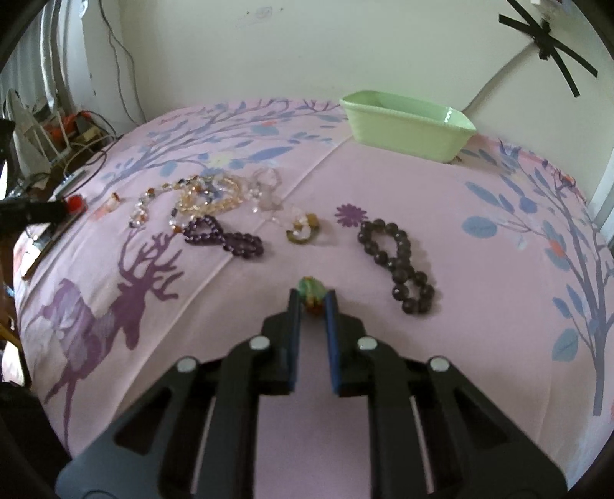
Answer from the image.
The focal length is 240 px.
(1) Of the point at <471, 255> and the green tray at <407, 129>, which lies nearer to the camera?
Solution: point at <471, 255>
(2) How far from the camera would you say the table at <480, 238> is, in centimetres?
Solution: 15.7
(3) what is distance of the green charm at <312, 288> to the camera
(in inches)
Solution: 4.8
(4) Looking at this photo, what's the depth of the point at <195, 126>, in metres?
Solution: 0.392
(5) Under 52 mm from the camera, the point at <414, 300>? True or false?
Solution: false
